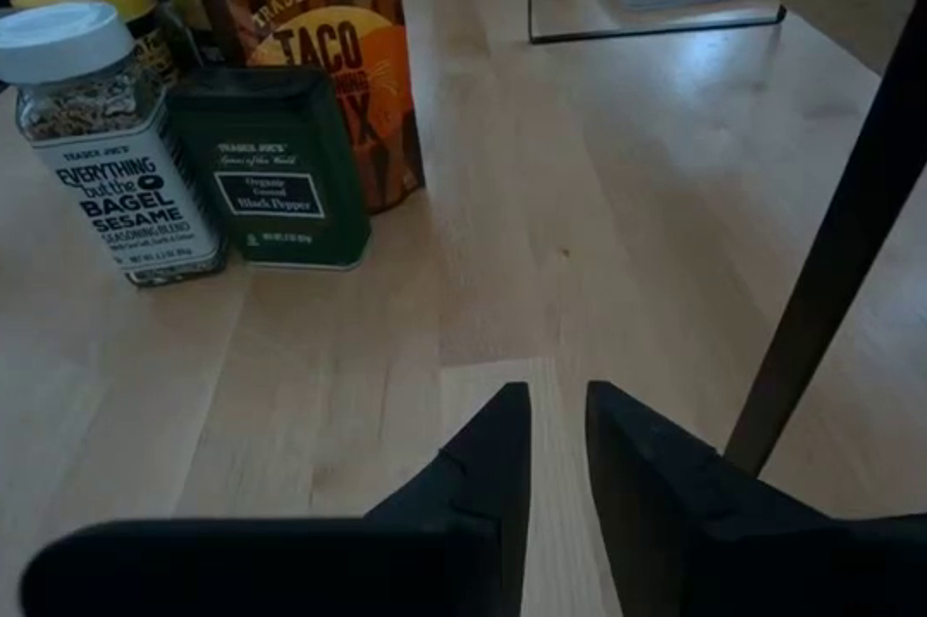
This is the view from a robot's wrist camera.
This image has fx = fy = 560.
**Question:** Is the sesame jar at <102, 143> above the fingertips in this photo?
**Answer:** Yes.

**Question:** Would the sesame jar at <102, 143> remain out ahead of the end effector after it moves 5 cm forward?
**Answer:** Yes.

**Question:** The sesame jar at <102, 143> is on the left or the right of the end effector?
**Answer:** Left.

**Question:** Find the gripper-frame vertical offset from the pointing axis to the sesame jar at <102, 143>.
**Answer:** Up by 4.2 cm.

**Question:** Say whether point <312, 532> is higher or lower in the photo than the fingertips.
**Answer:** Lower.

